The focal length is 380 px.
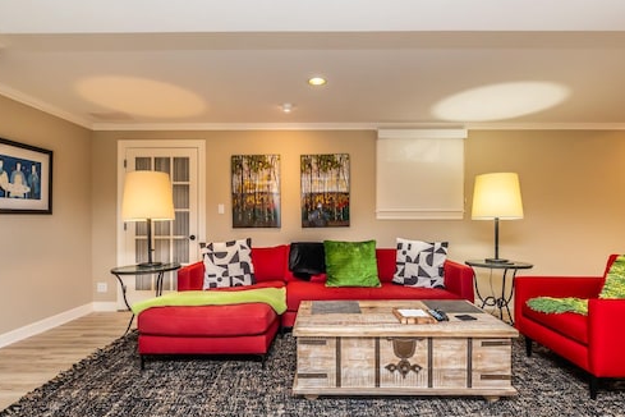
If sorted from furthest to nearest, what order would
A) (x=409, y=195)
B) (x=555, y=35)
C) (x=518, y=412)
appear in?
(x=409, y=195), (x=555, y=35), (x=518, y=412)

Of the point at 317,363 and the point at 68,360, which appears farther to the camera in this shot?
the point at 68,360

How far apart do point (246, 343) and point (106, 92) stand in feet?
8.51

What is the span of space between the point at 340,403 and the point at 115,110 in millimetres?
3668

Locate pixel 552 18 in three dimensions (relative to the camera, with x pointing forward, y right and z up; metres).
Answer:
(1.88, 1.16, 0.91)

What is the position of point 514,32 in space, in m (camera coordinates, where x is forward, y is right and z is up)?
(2.41, 1.26, 1.09)

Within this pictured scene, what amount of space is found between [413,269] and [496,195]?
110 cm

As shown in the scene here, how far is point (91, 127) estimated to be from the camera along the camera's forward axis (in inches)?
183

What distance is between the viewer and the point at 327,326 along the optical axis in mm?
2218

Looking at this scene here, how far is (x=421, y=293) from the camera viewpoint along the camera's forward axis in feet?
11.1

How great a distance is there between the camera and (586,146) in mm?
4569

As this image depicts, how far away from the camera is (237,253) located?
12.7 ft

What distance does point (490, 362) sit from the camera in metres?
2.16

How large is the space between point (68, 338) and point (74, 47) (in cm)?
253

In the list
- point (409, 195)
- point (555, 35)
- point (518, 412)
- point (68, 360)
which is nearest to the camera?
point (518, 412)

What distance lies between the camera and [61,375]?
260cm

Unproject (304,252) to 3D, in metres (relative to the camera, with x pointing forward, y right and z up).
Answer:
(4.11, -0.08, -0.49)

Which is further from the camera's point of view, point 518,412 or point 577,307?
point 577,307

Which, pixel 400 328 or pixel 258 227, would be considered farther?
pixel 258 227

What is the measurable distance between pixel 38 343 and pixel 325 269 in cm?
270

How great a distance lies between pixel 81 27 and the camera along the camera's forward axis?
201 centimetres

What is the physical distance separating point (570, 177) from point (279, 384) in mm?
4240

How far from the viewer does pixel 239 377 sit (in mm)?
2545
